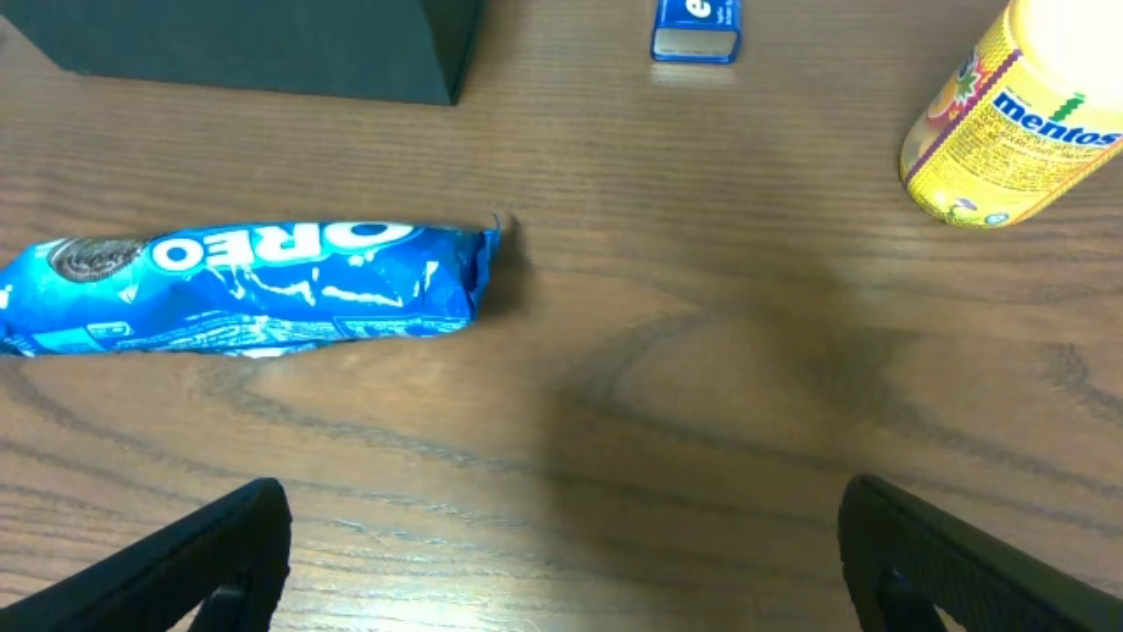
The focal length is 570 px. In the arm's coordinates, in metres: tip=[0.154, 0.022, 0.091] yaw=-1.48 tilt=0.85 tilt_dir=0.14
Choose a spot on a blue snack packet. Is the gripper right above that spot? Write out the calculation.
Blue snack packet: pixel (258, 290)
Where the gripper would land: (572, 544)
Offset right in the picture ≈ -0.101 m
Offset up in the picture ≈ 0.074 m
Picture right, in the arm's axes = (cos(yaw), sin(yaw)) = (cos(-1.48), sin(-1.48)) = (0.091, -0.996)
Picture up, in the arm's axes = (-sin(yaw), cos(yaw)) = (0.996, 0.091)
Move = offset right × picture right + offset up × picture up = -0.101 × (0.091, -0.996) + 0.074 × (0.996, 0.091) = (0.065, 0.107) m
Target = tip + move = (0.154, 0.022) + (0.065, 0.107) = (0.219, 0.129) m
Length of the move = √(0.065² + 0.107²) = 0.125 m
Lined up (within 0.02 m)? 0.125 ≥ 0.02, so no
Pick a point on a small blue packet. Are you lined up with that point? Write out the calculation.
Small blue packet: pixel (695, 35)
Where the gripper would land: (572, 544)
Offset right in the picture ≈ 0.055 m
Offset up in the picture ≈ 0.209 m
Picture right, in the arm's axes = (cos(yaw), sin(yaw)) = (cos(-1.48), sin(-1.48)) = (0.091, -0.996)
Picture up, in the arm's axes = (-sin(yaw), cos(yaw)) = (0.996, 0.091)
Move = offset right × picture right + offset up × picture up = 0.055 × (0.091, -0.996) + 0.209 × (0.996, 0.091) = (0.213, -0.036) m
Target = tip + move = (0.154, 0.022) + (0.213, -0.036) = (0.367, -0.014) m
Length of the move = √(0.213² + (-0.036)²) = 0.216 m
Lined up (within 0.02 m)? 0.216 ≥ 0.02, so no
